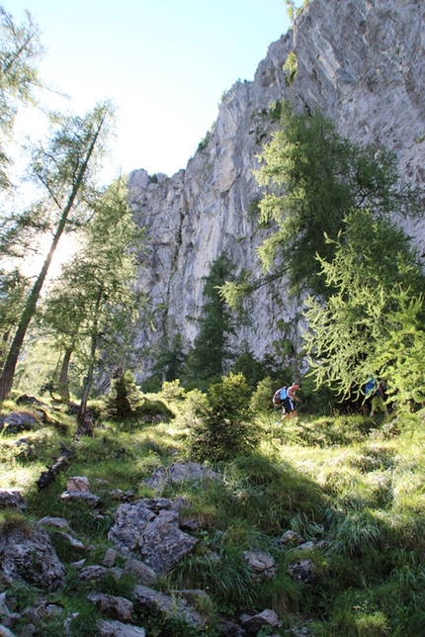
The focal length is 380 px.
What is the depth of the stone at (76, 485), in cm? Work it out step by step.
Edge pixels: (66, 484), (89, 484)
Real size ≈ 38.0 cm
Size in the image = 89 − 66 = 23 px
Distance = focal length × real size ÷ size in the image = 380 × 38.0 ÷ 23 = 627.8 cm
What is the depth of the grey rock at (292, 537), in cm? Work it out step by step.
Edge pixels: (278, 540), (302, 540)
Real size ≈ 33.5 cm
Size in the image = 302 − 278 = 24 px
Distance = focal length × real size ÷ size in the image = 380 × 33.5 ÷ 24 = 530.4 cm
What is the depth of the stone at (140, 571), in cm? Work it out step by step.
Edge pixels: (125, 561), (156, 582)
Real size ≈ 42.4 cm
Size in the image = √((156 − 125)² + (582 − 561)²) = 37 px
Distance = focal length × real size ÷ size in the image = 380 × 42.4 ÷ 37 = 435.5 cm
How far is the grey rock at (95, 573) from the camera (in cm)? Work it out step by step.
Edge pixels: (78, 575), (108, 570)
Real size ≈ 33.2 cm
Size in the image = √((108 − 78)² + (575 − 570)²) = 30 px
Distance = focal length × real size ÷ size in the image = 380 × 33.2 ÷ 30 = 420.5 cm
